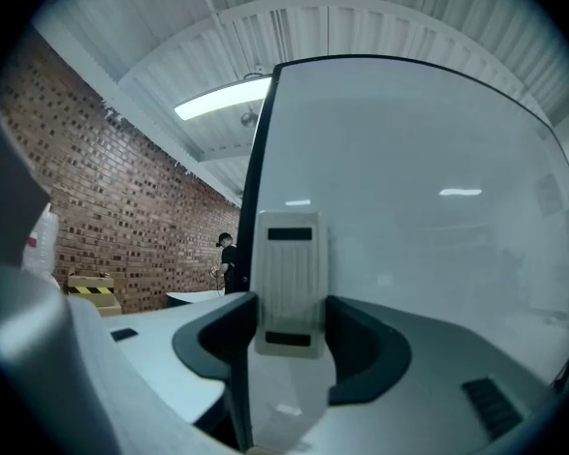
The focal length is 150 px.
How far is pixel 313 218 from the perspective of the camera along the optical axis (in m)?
0.098

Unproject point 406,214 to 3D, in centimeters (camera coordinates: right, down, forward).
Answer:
(11.5, -1.1, 11.3)

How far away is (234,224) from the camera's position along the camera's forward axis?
11.723 ft

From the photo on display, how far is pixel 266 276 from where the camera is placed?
0.327 ft

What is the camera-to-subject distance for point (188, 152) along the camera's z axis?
6.630 feet

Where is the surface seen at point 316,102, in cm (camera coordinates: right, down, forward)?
(4.5, -17.8, 16.3)

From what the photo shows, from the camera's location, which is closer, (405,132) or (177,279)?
(405,132)

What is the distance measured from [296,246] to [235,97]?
1.449 meters

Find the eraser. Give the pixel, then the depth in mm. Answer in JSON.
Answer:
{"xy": [291, 283], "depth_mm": 97}

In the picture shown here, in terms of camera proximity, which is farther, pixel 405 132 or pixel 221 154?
pixel 221 154

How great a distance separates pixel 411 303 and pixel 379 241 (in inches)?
2.73

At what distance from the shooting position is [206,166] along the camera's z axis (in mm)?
2410

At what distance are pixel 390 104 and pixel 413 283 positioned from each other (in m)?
0.233

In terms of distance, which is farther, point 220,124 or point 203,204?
point 203,204

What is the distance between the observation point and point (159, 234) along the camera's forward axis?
159.5 cm

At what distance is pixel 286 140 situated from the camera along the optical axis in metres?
0.157

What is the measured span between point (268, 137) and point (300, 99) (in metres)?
0.090

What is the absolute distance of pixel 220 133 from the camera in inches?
72.33
